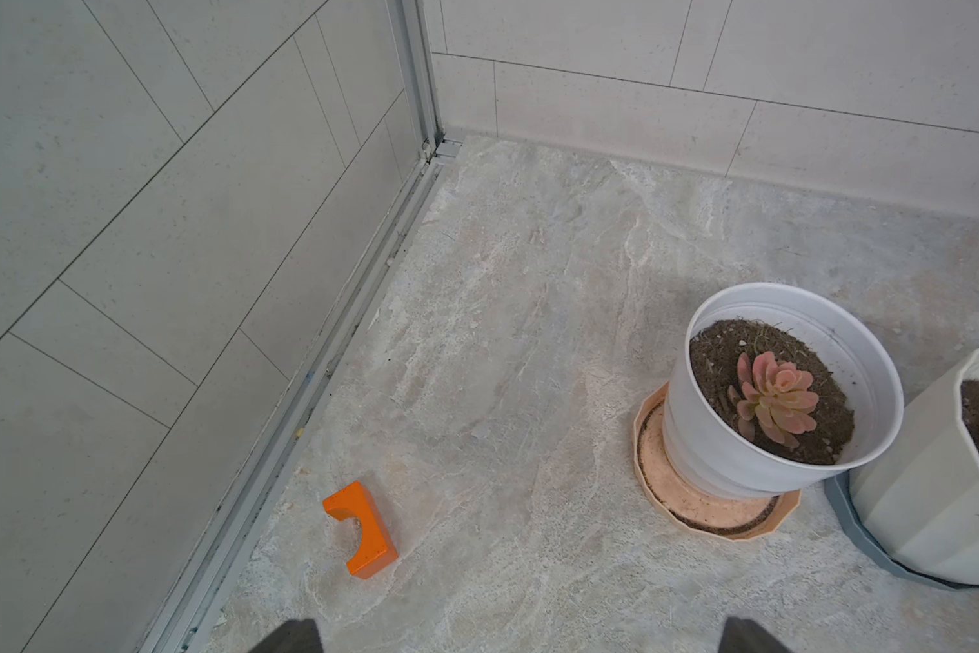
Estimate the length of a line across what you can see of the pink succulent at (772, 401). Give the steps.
Physical size: about 4.7 cm
Opposite edges: (766, 435), (780, 363)
Size in pixels = sqrt((780 - 766)^2 + (435 - 363)^2) = 73 px
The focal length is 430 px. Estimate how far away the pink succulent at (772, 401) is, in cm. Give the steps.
Distance = focal length * physical size / size in pixels = 430 * 4.7 / 73 = 27.7 cm
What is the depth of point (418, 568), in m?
0.331
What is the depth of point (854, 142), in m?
0.488
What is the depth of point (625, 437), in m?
0.378
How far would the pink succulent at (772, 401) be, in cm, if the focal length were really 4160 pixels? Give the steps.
Distance = focal length * physical size / size in pixels = 4160 * 4.7 / 73 = 267.8 cm
